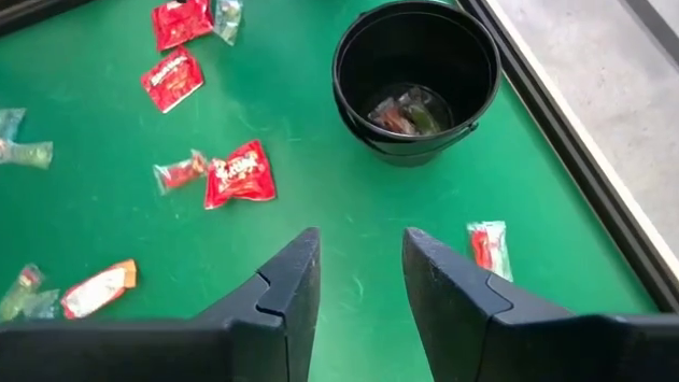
What is the depth value of the spot at [376, 155] in cm? A rough figure will do. 41
In three-dimensional space, how far apart are the spot at [604, 129] and the spot at [118, 300] in cm? A rough figure will do. 148
So how far away from us is the spot at [674, 221] in this picture in cm? A rough figure will do. 111
Does the spot at [60, 207] or the spot at [604, 129] sit farther from the camera? spot at [604, 129]
